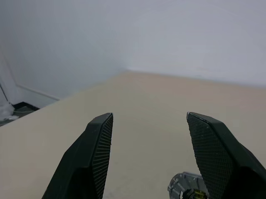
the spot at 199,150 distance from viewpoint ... 8.5 cm.
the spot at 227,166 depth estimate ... 6.2 cm.
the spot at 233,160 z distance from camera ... 6.0 cm.
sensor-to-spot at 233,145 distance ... 6.5 cm.
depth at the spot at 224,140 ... 6.6 cm.
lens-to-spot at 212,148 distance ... 7.2 cm.
